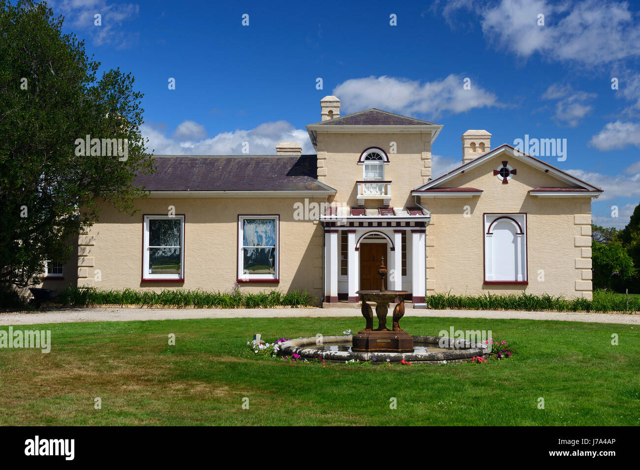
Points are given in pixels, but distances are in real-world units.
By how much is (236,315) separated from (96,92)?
8577 millimetres

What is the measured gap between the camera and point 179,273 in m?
20.8

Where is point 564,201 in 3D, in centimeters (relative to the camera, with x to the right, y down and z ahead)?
(897, -122, 2027)

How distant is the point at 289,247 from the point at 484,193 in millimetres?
7495

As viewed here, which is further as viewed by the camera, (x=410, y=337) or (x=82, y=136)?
(x=82, y=136)

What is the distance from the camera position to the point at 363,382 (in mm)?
7586

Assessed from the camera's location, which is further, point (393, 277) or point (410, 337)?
point (393, 277)

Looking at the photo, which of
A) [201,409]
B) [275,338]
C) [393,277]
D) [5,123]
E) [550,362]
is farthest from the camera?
[393,277]

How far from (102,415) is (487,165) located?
57.7 ft

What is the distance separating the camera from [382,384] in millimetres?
7430

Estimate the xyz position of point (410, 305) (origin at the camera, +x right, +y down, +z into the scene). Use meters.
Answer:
(3.21, 2.48, 19.53)

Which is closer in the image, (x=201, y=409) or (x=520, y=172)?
(x=201, y=409)

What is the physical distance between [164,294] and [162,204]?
11.3 feet

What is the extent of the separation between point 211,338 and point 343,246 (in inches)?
412

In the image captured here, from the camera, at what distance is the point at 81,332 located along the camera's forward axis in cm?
1241

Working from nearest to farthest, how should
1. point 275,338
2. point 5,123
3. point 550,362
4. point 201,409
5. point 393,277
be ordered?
point 201,409 → point 550,362 → point 275,338 → point 5,123 → point 393,277

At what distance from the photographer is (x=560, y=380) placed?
761 cm

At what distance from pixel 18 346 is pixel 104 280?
1074 cm

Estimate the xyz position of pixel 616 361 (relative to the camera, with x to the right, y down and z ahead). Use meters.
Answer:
(4.86, 2.08, 9.04)

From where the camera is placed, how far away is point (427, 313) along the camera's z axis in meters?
17.6

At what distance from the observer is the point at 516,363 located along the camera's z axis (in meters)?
8.93

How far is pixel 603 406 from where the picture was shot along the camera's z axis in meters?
6.26

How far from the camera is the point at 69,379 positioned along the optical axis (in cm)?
777
